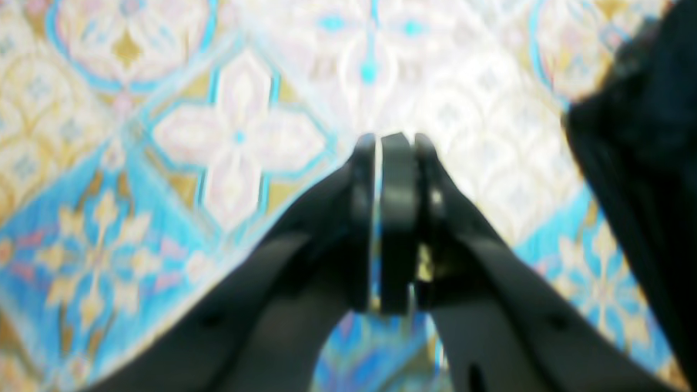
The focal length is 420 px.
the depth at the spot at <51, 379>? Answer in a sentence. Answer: The range from the camera to the spot at <51, 379> is 22 centimetres.
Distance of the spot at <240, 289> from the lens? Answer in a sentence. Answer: Seen from the camera, the spot at <240, 289> lies at a depth of 7 centimetres.
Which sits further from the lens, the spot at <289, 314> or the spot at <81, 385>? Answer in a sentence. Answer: Looking at the spot at <81, 385> and the spot at <289, 314>, the one further back is the spot at <81, 385>.
